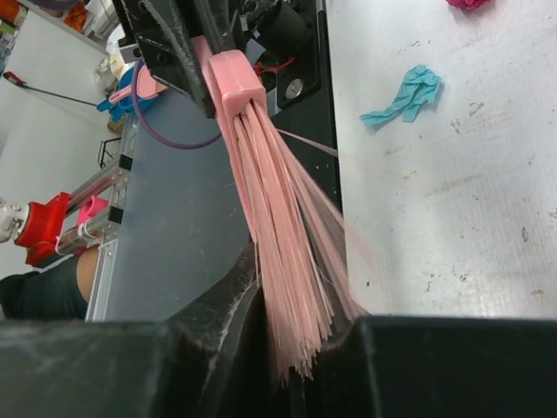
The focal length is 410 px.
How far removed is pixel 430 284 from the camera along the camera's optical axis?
33.3 centimetres

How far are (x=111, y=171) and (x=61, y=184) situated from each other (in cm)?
231.0

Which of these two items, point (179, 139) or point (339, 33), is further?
point (179, 139)

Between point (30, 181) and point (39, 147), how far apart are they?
26.0cm

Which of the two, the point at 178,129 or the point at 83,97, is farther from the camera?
the point at 83,97

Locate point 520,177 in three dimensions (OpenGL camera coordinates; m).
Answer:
(0.184, 0.024, -0.311)

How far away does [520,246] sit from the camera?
29.6 cm

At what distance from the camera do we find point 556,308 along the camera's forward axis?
268 mm

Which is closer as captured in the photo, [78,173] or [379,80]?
[379,80]

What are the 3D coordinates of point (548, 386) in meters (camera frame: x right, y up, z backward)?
(0.020, -0.013, -0.031)

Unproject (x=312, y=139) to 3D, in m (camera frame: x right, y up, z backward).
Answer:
(0.041, 0.082, -0.490)

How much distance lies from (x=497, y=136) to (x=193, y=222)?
1.397 feet

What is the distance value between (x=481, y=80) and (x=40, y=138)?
3126 mm

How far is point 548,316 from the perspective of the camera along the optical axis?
269 mm

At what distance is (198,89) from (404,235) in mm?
240

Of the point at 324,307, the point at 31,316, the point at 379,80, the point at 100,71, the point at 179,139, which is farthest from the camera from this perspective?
the point at 100,71

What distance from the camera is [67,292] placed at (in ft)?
3.06

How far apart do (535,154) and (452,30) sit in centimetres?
16.3

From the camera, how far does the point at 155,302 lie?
62.3 centimetres

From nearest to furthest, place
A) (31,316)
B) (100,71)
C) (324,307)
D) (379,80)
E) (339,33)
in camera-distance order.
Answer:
(324,307) → (379,80) → (339,33) → (31,316) → (100,71)

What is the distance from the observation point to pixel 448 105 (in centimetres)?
37.5

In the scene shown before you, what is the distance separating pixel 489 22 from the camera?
372mm

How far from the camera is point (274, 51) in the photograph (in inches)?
21.67
